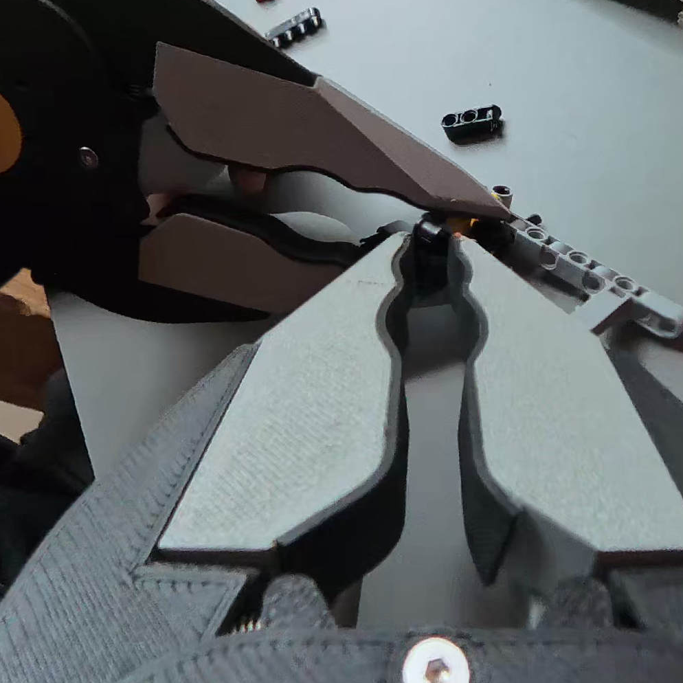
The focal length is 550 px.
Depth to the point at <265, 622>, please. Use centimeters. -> 6.3 cm
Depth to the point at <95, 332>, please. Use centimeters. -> 27.2 cm
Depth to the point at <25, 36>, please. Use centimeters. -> 14.6 cm
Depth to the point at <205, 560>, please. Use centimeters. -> 6.9 cm
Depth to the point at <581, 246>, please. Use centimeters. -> 16.8 cm
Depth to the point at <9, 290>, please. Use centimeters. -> 100.8 cm
